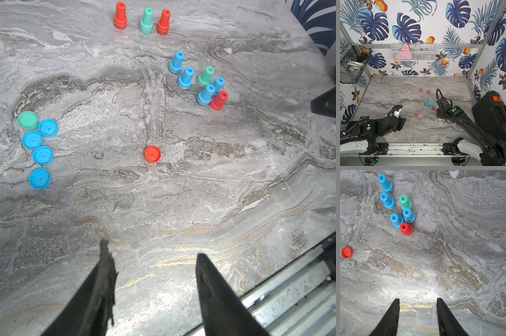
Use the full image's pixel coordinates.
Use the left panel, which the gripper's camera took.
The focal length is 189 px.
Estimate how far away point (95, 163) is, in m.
0.285
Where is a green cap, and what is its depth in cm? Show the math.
Position in the image: (27, 120)
Edge pixels: (22, 112), (34, 129)
Size in pixels = √((34 - 22)² + (129 - 112)²) = 21 px
Actual size ≈ 2.9 cm
Depth = focal length × actual size / size in pixels = 189 × 2.9 / 21 = 26.1 cm
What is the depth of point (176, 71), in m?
0.370
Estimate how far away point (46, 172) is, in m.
0.261
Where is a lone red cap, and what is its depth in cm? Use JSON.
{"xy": [153, 153], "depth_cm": 30.8}
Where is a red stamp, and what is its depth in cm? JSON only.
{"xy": [219, 100], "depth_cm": 34.6}
